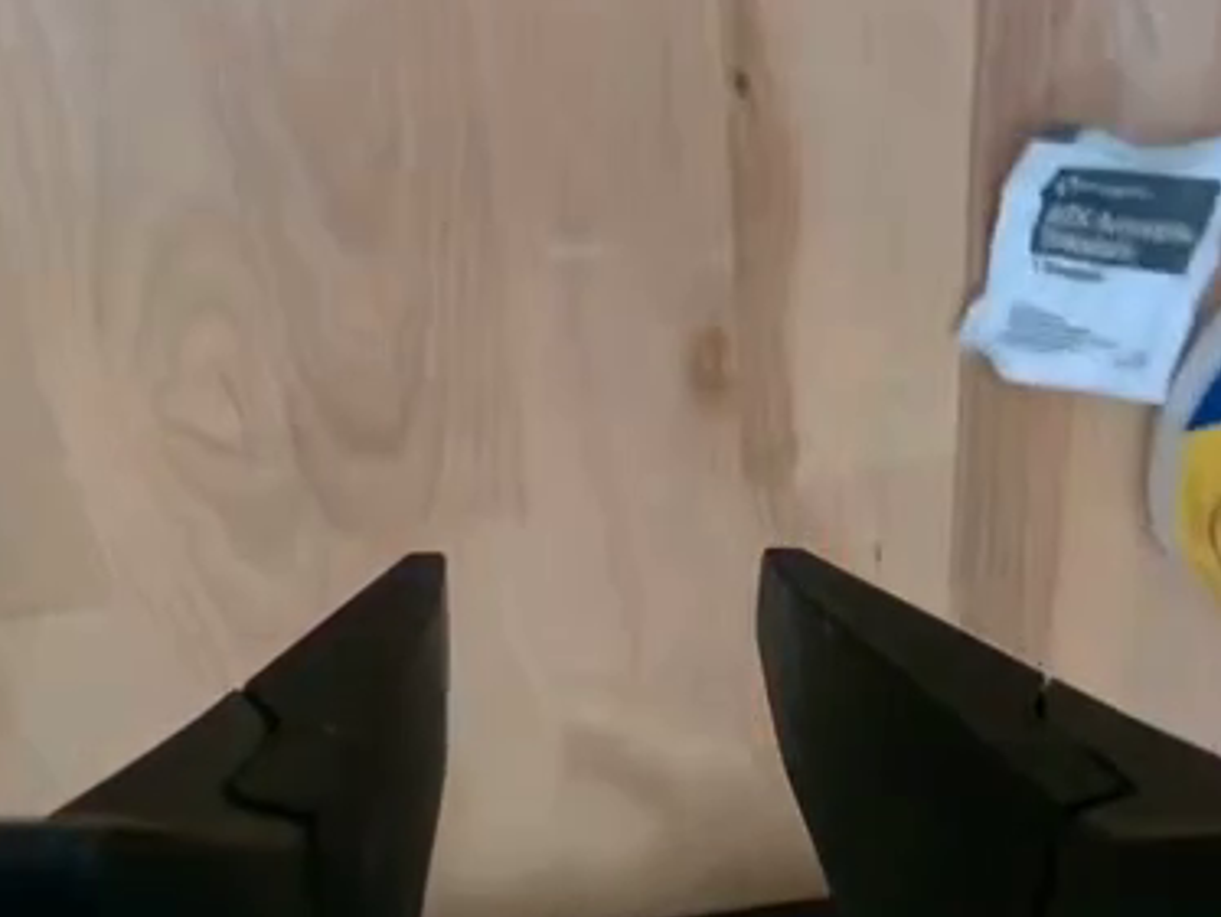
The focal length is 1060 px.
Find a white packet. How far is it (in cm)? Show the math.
Pixel: (1118, 210)
Edge pixels: (1064, 386), (1138, 149)
Apparent size = √((1138 - 1064)² + (386 - 149)²) = 248 px
Actual size ≈ 4.8 cm
Depth = focal length × actual size / apparent size = 1060 × 4.8 / 248 = 20.5 cm
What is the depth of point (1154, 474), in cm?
22.4
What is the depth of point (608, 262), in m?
0.207
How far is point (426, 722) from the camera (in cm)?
8.9
